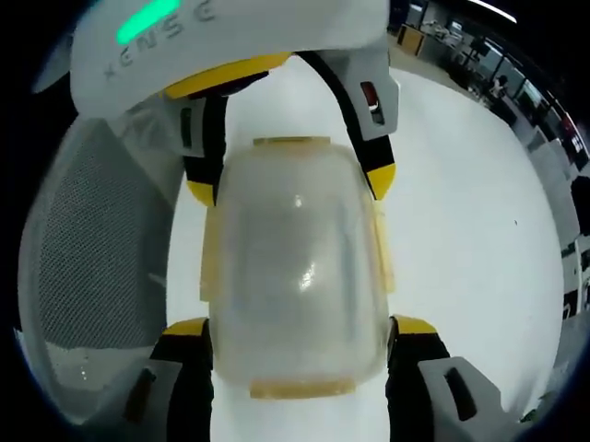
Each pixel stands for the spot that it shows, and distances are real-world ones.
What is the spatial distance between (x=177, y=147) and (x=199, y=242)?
0.119 metres

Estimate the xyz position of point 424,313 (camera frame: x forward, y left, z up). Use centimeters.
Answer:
(16.3, -13.6, -9.4)

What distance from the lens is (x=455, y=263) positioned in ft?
0.596

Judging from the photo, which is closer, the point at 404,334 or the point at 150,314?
the point at 404,334

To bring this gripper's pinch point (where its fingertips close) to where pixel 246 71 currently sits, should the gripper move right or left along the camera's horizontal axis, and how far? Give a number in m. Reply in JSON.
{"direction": "left", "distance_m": 0.027}

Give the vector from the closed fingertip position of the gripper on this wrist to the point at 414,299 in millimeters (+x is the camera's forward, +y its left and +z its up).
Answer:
(41, -111, -22)

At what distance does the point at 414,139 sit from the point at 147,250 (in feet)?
1.357

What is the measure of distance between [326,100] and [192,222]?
27.9cm

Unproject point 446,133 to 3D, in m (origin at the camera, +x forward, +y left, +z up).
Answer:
(0.270, -0.296, 0.185)

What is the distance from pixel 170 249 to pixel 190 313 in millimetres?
76

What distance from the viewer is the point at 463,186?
0.224 meters

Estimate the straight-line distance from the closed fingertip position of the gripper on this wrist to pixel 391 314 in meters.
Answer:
0.095

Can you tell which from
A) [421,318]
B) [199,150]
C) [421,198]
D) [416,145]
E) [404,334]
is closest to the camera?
[404,334]

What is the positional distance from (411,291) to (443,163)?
0.713 feet

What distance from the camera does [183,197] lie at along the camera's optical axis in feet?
0.685

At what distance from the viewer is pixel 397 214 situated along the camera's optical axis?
0.667 ft

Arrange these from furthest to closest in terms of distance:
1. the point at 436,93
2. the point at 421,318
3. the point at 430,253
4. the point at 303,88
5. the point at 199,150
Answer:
the point at 436,93 > the point at 303,88 > the point at 430,253 > the point at 421,318 > the point at 199,150

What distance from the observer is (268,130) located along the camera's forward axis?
247 mm

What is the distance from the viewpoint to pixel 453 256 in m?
0.185

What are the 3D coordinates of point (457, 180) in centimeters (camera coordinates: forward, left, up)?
(22.8, -25.6, 7.5)

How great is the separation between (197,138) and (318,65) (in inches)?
2.89

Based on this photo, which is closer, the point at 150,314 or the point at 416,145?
the point at 150,314

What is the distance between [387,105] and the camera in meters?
0.074

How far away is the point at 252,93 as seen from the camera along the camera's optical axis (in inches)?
11.29

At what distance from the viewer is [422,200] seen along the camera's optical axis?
0.211 meters

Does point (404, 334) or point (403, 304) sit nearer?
point (404, 334)

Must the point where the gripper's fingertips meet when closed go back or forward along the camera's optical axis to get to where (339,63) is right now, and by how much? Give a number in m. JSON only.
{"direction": "back", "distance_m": 0.070}
